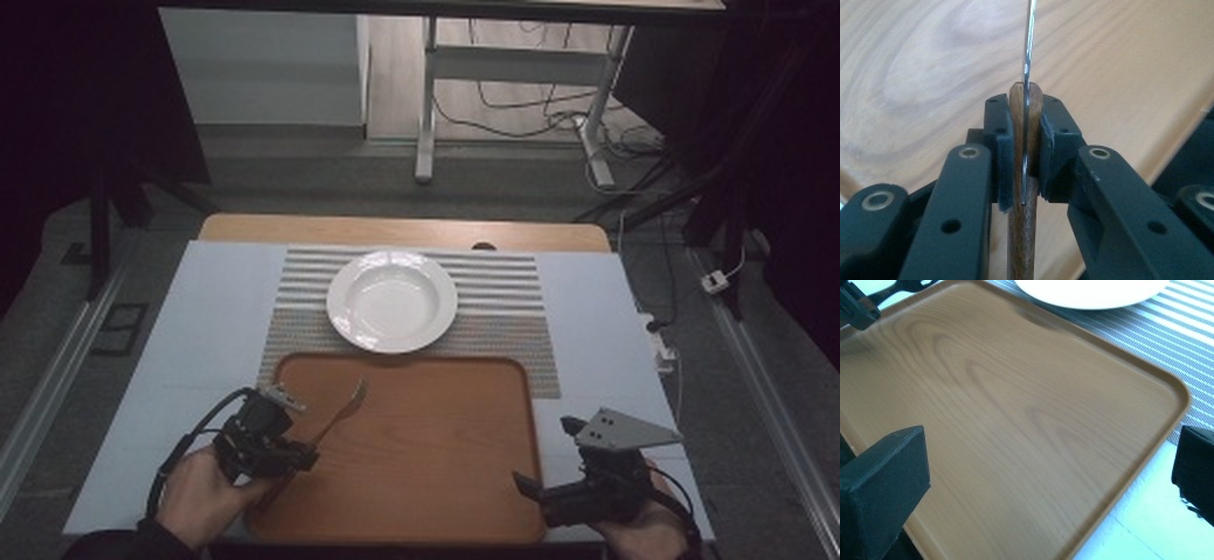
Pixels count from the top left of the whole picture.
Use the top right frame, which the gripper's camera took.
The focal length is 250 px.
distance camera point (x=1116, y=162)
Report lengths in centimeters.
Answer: 7.8cm or so.
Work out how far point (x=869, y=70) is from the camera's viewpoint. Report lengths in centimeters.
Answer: 12.6cm, roughly.
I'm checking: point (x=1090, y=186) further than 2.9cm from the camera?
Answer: yes
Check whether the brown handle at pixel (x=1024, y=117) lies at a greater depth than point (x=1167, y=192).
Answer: no
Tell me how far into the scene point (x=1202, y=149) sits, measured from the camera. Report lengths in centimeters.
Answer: I'd say 19.7cm.
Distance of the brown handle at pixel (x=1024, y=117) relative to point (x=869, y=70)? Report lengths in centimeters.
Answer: Around 9.4cm.
